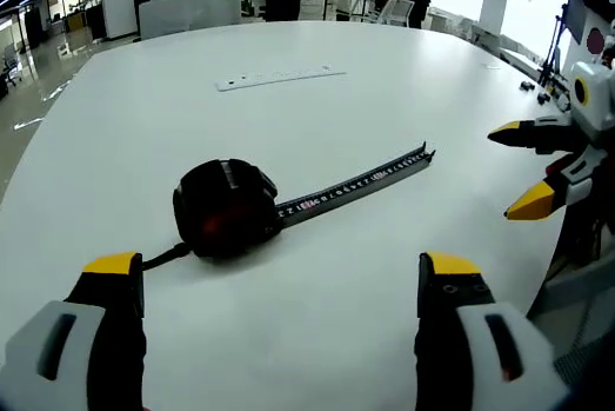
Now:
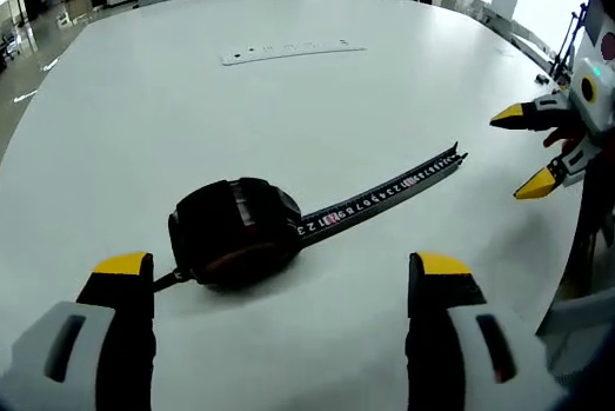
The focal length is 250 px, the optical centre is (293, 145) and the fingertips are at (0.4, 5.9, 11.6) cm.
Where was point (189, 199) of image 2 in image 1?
[191, 174]
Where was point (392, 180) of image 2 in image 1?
[362, 175]
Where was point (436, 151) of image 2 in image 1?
[406, 150]
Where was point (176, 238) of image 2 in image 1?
[180, 206]
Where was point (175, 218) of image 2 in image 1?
[179, 191]
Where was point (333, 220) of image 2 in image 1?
[309, 206]
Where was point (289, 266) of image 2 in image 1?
[272, 242]
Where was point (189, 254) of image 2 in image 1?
[190, 224]
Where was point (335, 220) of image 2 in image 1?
[311, 206]
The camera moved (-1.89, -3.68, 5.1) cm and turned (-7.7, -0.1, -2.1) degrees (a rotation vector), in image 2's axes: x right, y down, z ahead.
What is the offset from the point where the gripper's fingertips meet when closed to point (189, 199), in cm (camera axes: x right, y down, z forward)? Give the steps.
Same point in image 1: (191, 174)
Lens distortion: small
Without the rotation = (191, 174) rotated by (7.7, 0.1, 2.1) degrees = (192, 137)
Parallax in y = 137 − 199 = -62 px
Pixels from centre = 137 − 145 = -8 px
Depth = (focal length × move down − pixels from centre × move ahead) / parallax = (250 × (-3.68) − (-8) × 5.1) / (-62) = (-920 − (-40.8)) / (-62) = -879.2 / (-62) = 14.2 cm
Right of the camera ≈ -6.3 cm
Down from the camera ≈ 3.3 cm
Offset = (right, down, depth) − fingertips = (-6.3, 3.3, 14.2) − (0.4, 5.9, 11.6) = (-6.7, -2.6, 2.6) cm
Between the fingers? no
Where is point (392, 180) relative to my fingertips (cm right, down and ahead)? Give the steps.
Same point in image 1: (362, 175)
Lens distortion: small
Without the rotation = (362, 175) rotated by (7.7, 0.1, 2.1) degrees = (361, 144)
Parallax in y = 144 − 180 = -36 px
Pixels from centre = 144 − 145 = -1 px
Depth = (focal length × move down − pixels from centre × move ahead) / parallax = (250 × (-3.68) − (-1) × 5.1) / (-36) = (-920 − (-5.1)) / (-36) = -914.9 / (-36) = 25.4 cm
Right of the camera ≈ 10.8 cm
Down from the camera ≈ 3.8 cm
Offset = (right, down, depth) − fingertips = (10.8, 3.8, 25.4) − (0.4, 5.9, 11.6) = (10.4, -2.1, 13.8) cm
Between the fingers? no
